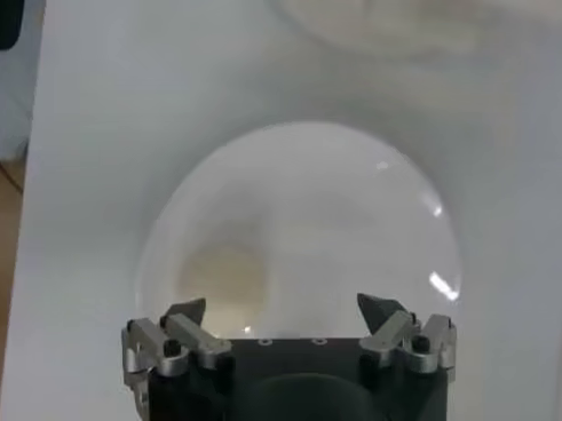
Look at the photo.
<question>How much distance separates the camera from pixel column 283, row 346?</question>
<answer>16.2 cm.</answer>
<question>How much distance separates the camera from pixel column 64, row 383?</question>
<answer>32.0 cm.</answer>
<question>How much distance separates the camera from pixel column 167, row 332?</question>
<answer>16.9 cm.</answer>
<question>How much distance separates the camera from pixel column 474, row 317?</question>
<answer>42.9 cm.</answer>
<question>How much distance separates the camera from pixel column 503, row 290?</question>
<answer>43.9 cm.</answer>
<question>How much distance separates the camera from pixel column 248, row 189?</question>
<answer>34.4 cm.</answer>
